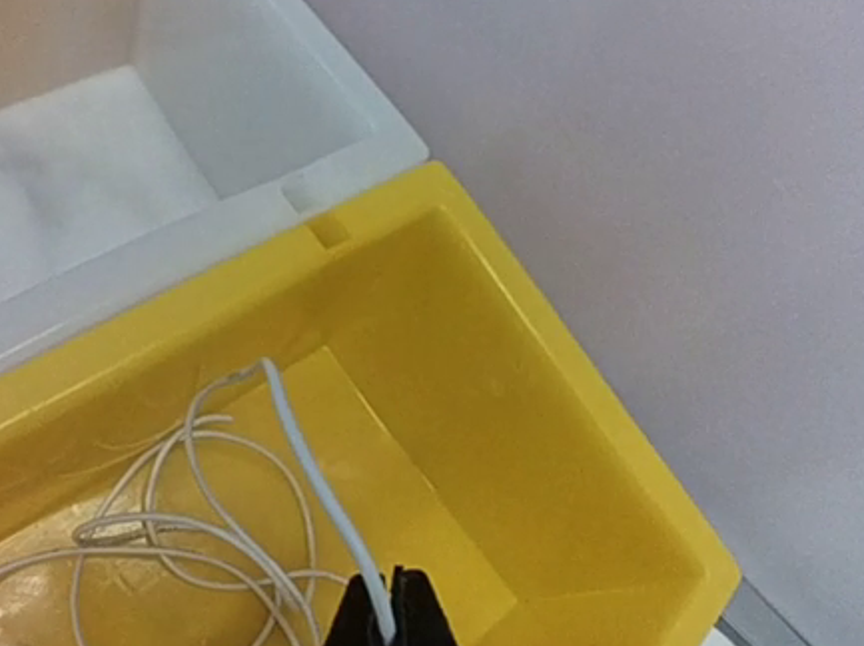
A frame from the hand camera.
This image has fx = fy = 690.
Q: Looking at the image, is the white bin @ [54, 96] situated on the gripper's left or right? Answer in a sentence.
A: Relative to the gripper, the white bin @ [54, 96] is on the left.
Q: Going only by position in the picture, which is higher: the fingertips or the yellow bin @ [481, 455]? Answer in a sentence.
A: The yellow bin @ [481, 455] is higher in the picture.
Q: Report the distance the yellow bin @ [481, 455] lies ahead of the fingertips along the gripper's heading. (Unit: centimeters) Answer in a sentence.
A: Along the gripper's pointing direction, the yellow bin @ [481, 455] lies ahead of the fingertips by 6.7 centimeters.
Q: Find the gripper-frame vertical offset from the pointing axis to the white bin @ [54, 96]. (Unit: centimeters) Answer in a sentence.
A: Aligning the fingers with the white bin @ [54, 96], as seen in the wrist camera, takes a vertical move of 4.3 centimeters up.
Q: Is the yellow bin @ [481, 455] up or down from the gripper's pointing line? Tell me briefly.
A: The gripper should go down.
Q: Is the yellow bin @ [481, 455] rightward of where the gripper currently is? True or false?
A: True
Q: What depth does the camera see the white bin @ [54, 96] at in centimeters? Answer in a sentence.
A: The camera is separated from the white bin @ [54, 96] by 20.9 centimeters.
